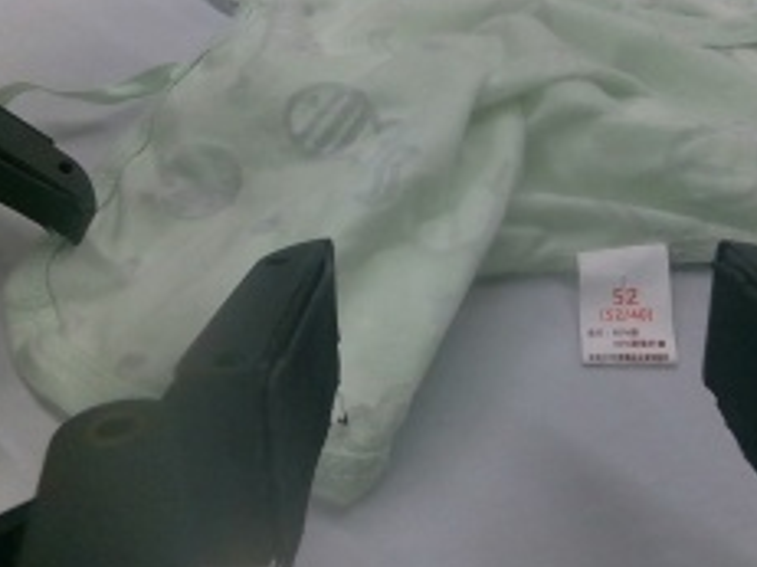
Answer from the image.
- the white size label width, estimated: 20 millimeters.
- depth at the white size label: 154 millimeters.
